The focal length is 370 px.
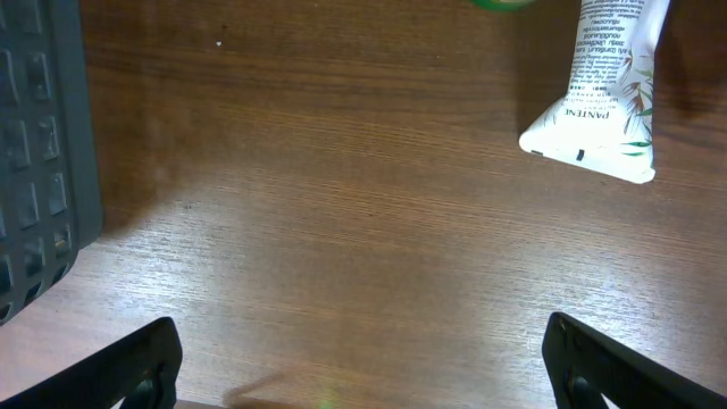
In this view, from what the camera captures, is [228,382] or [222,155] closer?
[222,155]

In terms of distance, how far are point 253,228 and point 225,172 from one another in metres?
0.05

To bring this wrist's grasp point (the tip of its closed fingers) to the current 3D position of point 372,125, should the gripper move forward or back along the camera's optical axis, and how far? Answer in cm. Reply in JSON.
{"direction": "forward", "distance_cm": 16.4}

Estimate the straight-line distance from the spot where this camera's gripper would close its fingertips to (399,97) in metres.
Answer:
0.19

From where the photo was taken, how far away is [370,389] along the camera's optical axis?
0.33 metres

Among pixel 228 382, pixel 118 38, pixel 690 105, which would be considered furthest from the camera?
pixel 228 382

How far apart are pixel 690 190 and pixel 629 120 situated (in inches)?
4.13

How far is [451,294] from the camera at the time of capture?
0.29m

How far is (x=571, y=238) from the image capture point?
0.27 m

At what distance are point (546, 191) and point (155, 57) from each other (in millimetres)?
293

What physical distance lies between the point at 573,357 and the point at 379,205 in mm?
204

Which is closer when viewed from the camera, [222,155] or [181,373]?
[222,155]

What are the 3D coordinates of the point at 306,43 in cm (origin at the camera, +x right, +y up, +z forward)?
(-3.9, 10.8, 24.6)

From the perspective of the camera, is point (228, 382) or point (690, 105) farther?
point (228, 382)

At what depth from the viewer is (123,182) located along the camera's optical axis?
292 millimetres

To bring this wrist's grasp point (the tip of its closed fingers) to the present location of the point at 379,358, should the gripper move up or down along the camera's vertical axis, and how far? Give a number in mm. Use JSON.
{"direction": "down", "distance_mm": 100}

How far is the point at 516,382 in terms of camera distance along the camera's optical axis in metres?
0.32

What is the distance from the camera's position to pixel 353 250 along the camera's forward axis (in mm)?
291

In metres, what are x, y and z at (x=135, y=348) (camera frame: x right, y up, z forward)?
(-0.050, -0.031, 0.081)

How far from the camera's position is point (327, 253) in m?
0.29

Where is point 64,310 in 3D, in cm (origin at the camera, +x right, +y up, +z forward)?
(-27.9, -9.8, 33.9)

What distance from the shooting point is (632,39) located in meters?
0.18

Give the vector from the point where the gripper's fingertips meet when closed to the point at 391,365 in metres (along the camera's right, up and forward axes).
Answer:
(0.024, -0.106, 0.227)

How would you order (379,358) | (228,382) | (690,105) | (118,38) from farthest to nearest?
(228,382), (379,358), (118,38), (690,105)

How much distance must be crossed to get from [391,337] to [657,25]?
0.28 metres

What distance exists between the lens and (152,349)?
0.282ft

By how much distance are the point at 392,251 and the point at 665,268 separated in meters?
0.20
